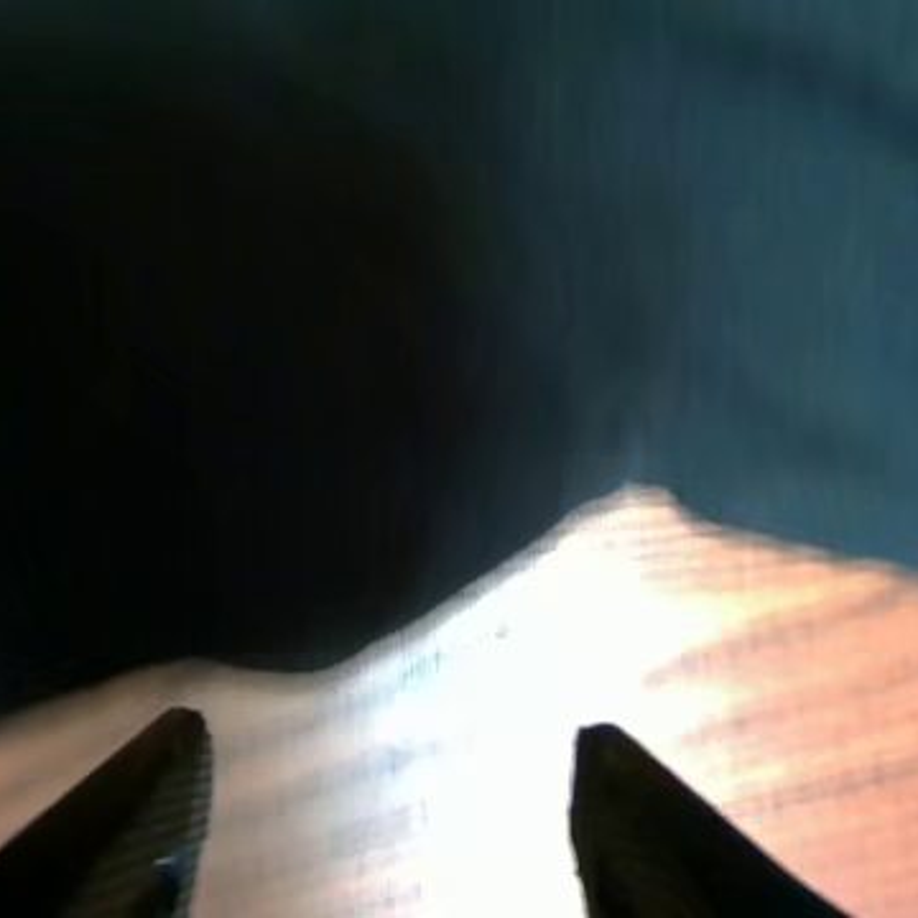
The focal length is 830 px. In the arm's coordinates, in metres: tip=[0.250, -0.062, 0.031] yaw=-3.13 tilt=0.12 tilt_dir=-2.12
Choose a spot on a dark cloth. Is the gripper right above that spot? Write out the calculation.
Dark cloth: at (144, 317)
Where the gripper would land: (376, 575)
Offset right in the image ≈ -0.033 m
Offset up in the image ≈ 0.042 m
Image right, in the arm's axes = (cos(yaw), sin(yaw)) = (cos(-3.13), sin(-3.13)) = (-1.000, -0.012)
Image up, in the arm's axes = (-sin(yaw), cos(yaw)) = (0.012, -1.000)
Move = offset right * image right + offset up * image up = -0.033 * (-1.000, -0.012) + 0.042 * (0.012, -1.000) = (0.034, -0.042) m
New position = tip + move = (0.250, -0.062) + (0.034, -0.042) = (0.284, -0.104) m
Distance to move = sqrt(0.034^2 + (-0.042)^2) = 0.054 m
Lined up (within 0.02 m)? 0.054 >= 0.02, so no
